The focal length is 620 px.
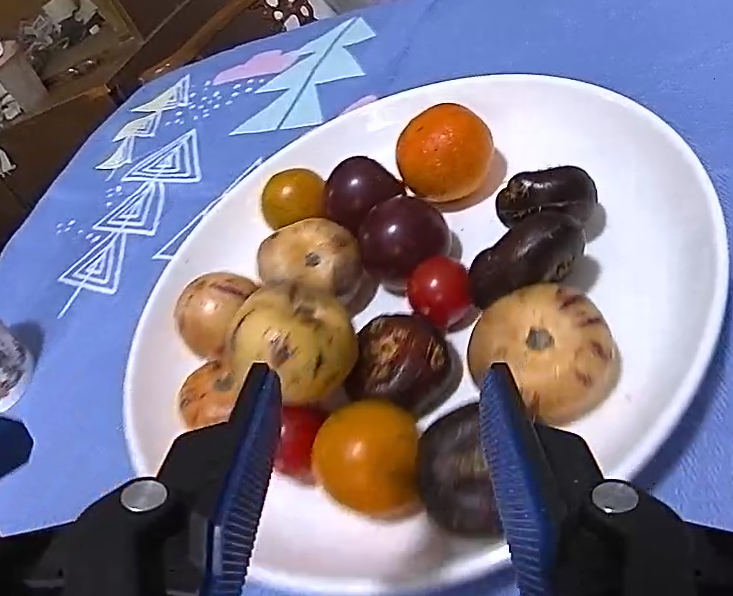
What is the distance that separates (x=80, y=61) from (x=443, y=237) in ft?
4.109

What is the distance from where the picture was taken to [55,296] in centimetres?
42.8

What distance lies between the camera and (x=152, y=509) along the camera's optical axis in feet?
0.258

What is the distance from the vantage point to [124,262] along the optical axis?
413mm

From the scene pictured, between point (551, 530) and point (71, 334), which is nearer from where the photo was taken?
point (551, 530)

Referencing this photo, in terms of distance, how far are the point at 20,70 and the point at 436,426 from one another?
1.366 meters

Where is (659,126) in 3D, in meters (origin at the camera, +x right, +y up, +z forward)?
(0.120, 0.068, 0.224)

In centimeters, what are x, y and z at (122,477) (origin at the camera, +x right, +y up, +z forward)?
(-12.0, -9.1, 28.1)

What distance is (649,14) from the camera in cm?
32.8

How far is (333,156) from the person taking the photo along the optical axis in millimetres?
336

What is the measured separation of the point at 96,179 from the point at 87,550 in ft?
1.734

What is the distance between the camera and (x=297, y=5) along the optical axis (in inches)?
42.75

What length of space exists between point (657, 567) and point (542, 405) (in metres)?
0.117

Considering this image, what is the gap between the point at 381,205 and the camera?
25.9 centimetres

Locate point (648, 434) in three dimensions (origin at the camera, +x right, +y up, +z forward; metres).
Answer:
(0.077, -0.039, 0.155)

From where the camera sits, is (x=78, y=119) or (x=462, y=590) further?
(x=78, y=119)

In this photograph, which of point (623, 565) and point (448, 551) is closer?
point (623, 565)

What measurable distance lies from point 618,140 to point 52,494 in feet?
1.097

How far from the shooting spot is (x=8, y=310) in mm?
449

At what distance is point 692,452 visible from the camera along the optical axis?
0.586ft

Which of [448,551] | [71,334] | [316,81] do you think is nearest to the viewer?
[448,551]

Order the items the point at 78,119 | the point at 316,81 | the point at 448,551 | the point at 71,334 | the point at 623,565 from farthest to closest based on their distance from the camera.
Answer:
1. the point at 78,119
2. the point at 316,81
3. the point at 71,334
4. the point at 448,551
5. the point at 623,565

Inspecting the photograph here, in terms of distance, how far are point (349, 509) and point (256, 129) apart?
0.328 metres
